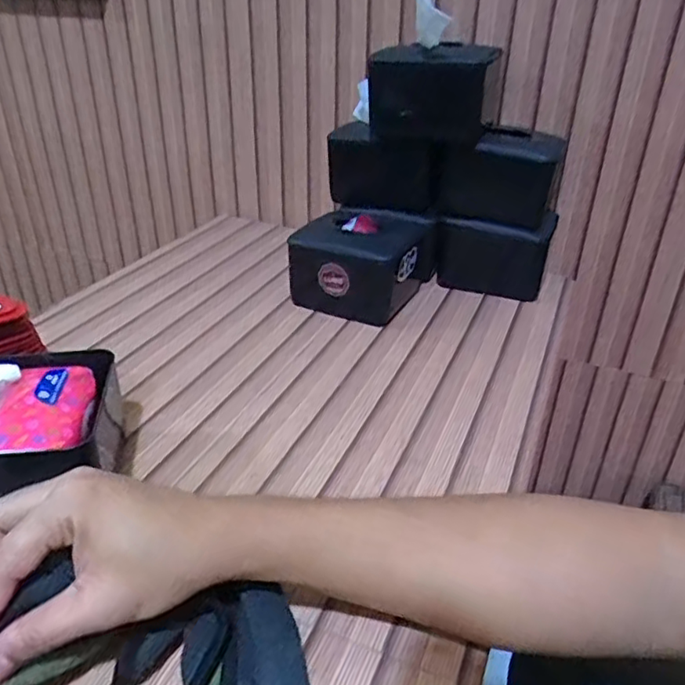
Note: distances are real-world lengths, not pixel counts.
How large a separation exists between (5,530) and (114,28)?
846 mm

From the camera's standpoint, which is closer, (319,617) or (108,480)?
(108,480)

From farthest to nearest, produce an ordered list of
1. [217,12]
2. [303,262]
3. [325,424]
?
[217,12]
[303,262]
[325,424]

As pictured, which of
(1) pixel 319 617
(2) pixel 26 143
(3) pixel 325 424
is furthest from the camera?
(2) pixel 26 143

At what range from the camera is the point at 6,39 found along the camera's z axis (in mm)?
1002

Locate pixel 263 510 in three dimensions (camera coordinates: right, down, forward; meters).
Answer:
(-0.042, 0.090, 0.325)

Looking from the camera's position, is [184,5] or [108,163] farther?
[108,163]

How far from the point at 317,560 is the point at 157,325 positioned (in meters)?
0.446

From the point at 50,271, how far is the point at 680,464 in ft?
3.829

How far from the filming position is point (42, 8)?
94.6 cm

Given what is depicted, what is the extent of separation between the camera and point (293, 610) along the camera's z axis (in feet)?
1.199

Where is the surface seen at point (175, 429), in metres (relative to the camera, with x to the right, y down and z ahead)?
(-0.139, 0.072, 0.505)

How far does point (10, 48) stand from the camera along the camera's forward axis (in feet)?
3.303

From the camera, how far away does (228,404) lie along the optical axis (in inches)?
21.20

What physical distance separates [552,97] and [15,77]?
0.881m

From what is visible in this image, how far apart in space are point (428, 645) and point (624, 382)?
60.6cm

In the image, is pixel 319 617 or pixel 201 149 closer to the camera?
pixel 319 617

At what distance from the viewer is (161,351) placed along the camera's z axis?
0.638 m

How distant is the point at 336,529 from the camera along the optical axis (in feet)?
1.066

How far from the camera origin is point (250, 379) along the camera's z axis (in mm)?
577

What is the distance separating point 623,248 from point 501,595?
589 mm

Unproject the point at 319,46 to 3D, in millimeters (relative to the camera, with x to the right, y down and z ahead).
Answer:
(-31, -392, 802)

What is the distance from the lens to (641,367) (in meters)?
0.822
